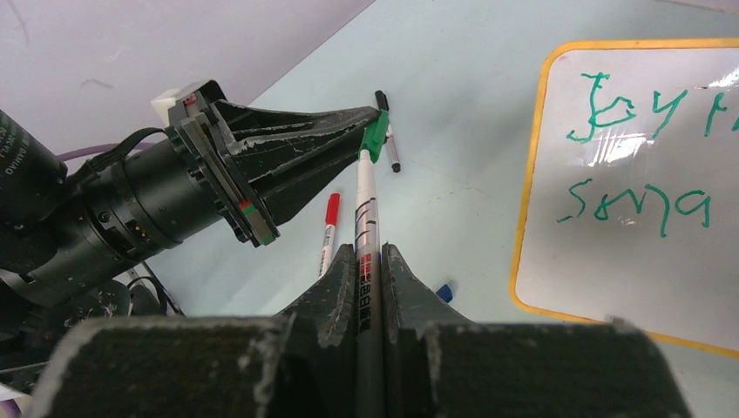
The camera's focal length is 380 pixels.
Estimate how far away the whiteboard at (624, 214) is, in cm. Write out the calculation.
Actual span ~ 19.7 cm
Edge pixels: (624, 41), (624, 317)
Span in the image = 317 - 41 = 276 px
Distance = focal length * actual span / span in the image = 380 * 19.7 / 276 = 27.1 cm
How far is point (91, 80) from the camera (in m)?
0.479
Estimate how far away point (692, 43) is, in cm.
22.7
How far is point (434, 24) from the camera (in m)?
0.586
